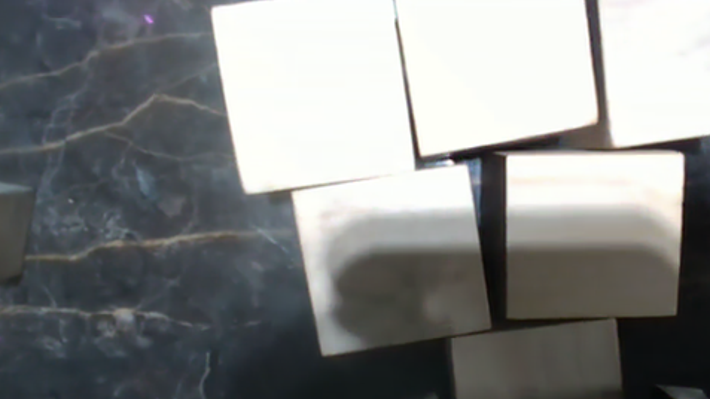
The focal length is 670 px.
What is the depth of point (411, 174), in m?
0.19
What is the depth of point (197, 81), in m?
0.23
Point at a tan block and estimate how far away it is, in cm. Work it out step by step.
Location: (494, 33)
Endpoints: (407, 69), (588, 43)
Apparent size = √((588 − 407)² + (69 − 43)²) = 183 px
Physical size ≈ 4.9 cm
Depth = focal length × physical size ÷ apparent size = 670 × 4.9 ÷ 183 = 17.9 cm
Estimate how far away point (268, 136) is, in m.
0.18
